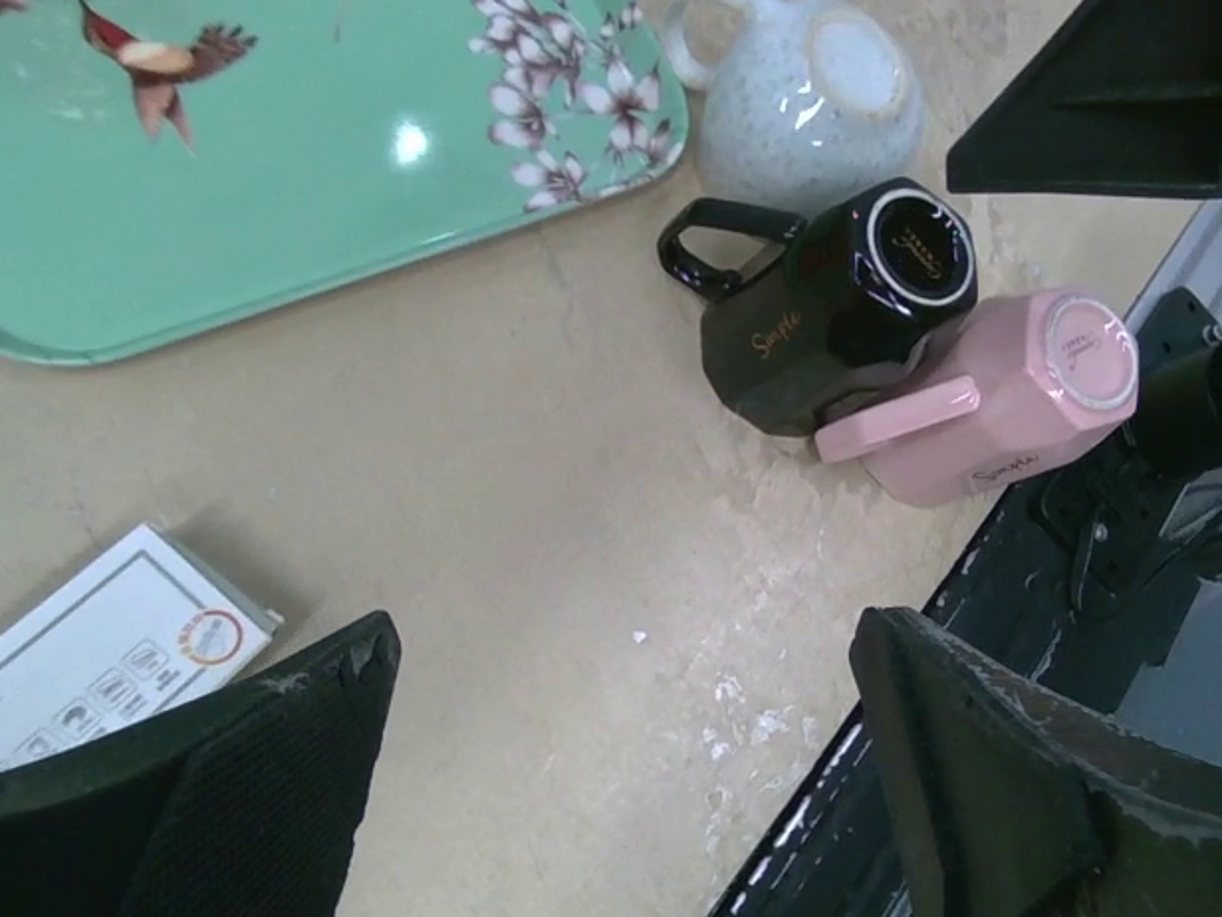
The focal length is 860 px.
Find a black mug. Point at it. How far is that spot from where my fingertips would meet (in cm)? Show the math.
Where the fingertips would meet: pixel (644, 629), depth ≈ 14.8 cm
Black mug: pixel (826, 312), depth ≈ 31.7 cm
Forward = object depth − fingertip depth = 31.7 − 14.8 = 16.9 cm
Right of the fingertips ≈ 5.9 cm
Down from the fingertips ≈ -8.9 cm
Straight-line distance = √(forward² + right² + down²) = √(16.9² + 5.9² + (-8.9)²) = 20.0 cm
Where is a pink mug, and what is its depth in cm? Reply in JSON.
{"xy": [1018, 395], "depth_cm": 33.1}
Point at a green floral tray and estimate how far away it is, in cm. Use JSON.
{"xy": [129, 187], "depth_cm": 31.7}
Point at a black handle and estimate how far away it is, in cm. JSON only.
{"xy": [715, 213], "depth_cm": 34.4}
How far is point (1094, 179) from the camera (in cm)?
22.5
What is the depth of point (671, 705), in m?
0.36
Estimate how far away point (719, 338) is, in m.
0.38
